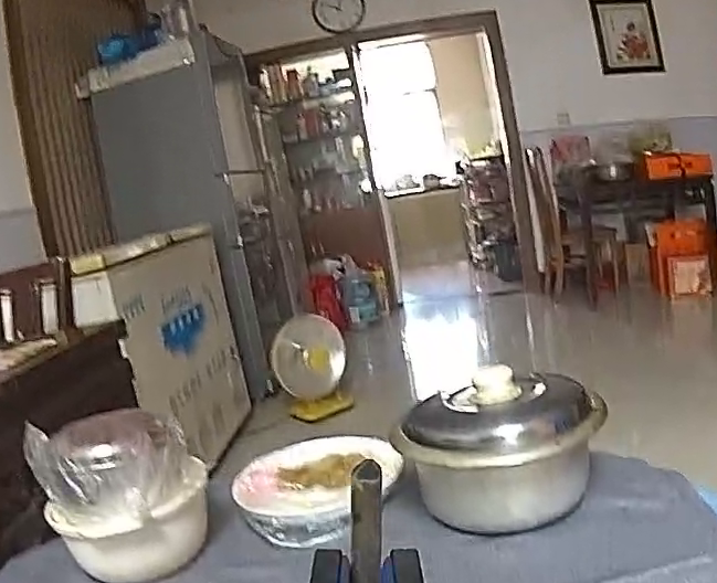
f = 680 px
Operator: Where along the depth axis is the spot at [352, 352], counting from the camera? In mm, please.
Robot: 3903
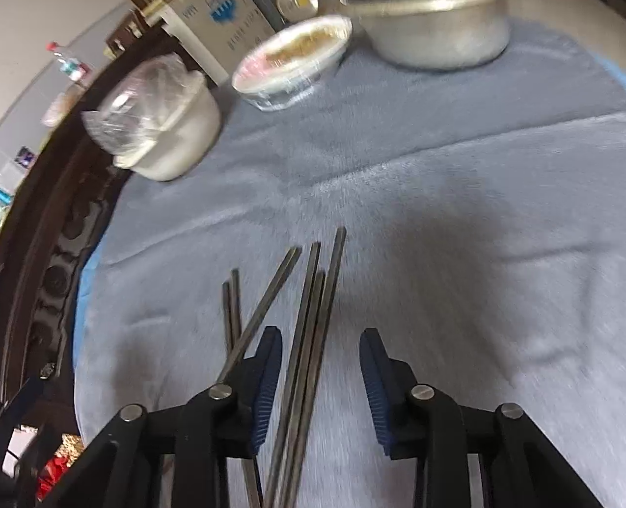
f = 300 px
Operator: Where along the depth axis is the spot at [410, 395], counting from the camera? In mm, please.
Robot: 74
